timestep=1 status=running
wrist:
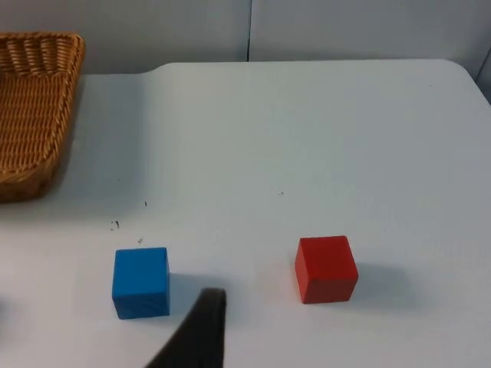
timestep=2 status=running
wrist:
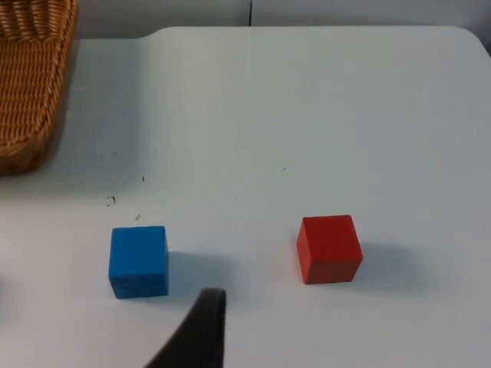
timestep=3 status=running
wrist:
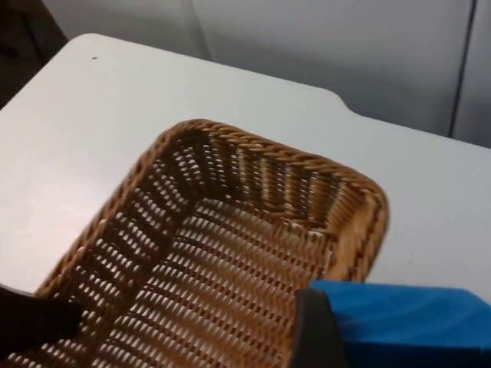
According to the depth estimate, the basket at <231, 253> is 456 mm from the camera.
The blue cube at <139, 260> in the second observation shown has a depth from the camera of 417 mm.
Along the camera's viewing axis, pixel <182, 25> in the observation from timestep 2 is 758 mm out.
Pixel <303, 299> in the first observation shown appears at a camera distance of 470 mm.
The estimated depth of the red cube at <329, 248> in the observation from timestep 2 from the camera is 431 mm.
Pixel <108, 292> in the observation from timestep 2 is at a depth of 451 mm.
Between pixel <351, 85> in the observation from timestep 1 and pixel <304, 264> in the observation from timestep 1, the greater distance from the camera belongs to pixel <351, 85> in the observation from timestep 1.
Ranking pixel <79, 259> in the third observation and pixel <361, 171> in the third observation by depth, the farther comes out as pixel <361, 171> in the third observation.
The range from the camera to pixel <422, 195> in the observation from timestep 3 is 516 mm.
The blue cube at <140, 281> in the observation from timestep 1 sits 430 mm from the camera.
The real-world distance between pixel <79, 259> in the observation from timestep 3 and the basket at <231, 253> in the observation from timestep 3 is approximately 154 mm.
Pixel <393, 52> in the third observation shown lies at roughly 585 mm from the camera.
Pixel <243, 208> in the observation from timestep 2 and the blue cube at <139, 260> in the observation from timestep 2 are 143 mm apart.
